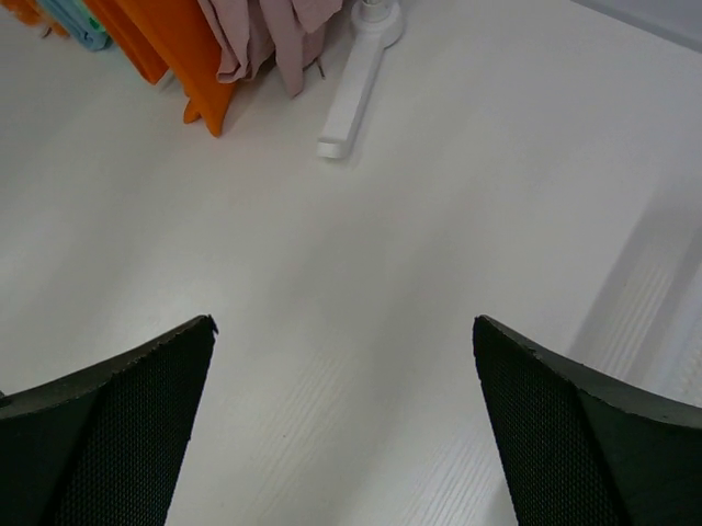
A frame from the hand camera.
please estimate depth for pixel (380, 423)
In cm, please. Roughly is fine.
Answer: 38 centimetres
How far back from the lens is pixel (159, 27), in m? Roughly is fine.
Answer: 0.36 metres
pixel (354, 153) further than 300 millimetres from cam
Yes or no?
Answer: yes
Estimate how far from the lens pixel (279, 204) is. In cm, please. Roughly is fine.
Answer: 45 centimetres
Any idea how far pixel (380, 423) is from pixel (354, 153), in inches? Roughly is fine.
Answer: 11 inches
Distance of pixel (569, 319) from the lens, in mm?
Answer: 389 millimetres
